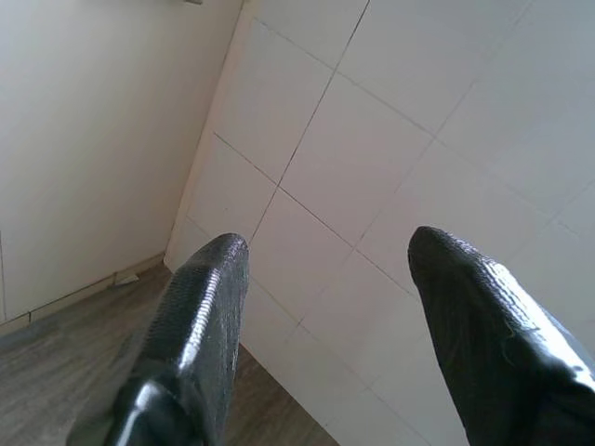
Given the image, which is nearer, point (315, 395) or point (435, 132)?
point (435, 132)

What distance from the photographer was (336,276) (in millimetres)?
746

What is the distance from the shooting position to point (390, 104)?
58.3 cm

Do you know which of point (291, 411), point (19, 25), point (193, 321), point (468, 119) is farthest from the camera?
point (291, 411)

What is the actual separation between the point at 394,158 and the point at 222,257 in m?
0.562

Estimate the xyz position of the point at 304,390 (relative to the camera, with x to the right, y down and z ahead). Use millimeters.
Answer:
(12, 409, 886)

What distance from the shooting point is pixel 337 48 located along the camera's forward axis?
603mm

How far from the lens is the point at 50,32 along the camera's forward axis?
46.8 centimetres

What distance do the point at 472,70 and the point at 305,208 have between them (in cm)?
36.8

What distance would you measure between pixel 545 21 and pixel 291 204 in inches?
18.91

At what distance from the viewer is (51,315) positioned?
82.9 cm

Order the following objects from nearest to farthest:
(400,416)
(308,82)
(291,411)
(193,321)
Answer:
1. (193,321)
2. (308,82)
3. (400,416)
4. (291,411)

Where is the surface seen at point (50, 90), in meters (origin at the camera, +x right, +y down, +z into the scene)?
(-0.340, -0.174, 0.511)

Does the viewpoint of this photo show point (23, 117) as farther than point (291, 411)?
No

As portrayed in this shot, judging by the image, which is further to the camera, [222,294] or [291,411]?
[291,411]

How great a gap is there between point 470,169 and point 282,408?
0.686 m

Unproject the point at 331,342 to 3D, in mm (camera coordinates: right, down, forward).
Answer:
(68, 265, 799)

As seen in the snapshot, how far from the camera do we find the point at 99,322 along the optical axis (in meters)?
0.856

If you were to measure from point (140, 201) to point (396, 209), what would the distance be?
1.755 ft

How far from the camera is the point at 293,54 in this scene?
64.9 centimetres

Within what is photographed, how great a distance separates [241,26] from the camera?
2.267 feet

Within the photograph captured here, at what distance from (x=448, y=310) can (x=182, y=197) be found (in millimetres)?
895

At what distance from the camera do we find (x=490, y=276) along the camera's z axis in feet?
0.227
